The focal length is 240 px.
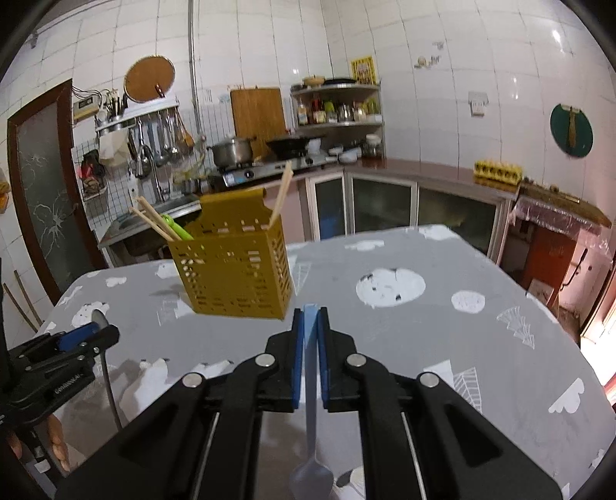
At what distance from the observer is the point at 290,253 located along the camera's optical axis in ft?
1.538

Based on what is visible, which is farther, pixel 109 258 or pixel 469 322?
pixel 109 258

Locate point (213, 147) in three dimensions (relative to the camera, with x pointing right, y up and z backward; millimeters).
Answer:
(-562, 623, -1229)

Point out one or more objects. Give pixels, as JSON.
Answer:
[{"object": "low cabinet", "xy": [554, 239]}]

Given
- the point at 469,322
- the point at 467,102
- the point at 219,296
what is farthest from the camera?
the point at 467,102

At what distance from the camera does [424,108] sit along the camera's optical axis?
1372 millimetres

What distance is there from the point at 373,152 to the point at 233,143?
1.146m

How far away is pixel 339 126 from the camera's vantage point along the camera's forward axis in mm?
1854

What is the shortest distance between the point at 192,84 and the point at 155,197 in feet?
2.772

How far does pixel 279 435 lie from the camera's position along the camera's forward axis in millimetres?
172

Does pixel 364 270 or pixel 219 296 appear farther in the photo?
pixel 364 270

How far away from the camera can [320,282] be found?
38.5 centimetres

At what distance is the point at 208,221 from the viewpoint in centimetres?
34.9

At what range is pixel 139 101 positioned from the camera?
1013 mm

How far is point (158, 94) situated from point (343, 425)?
1.834 meters

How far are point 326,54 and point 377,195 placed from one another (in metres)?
1.631

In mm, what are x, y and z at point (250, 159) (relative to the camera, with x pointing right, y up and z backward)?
(-351, 561, -1322)

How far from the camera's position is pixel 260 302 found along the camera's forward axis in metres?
0.315
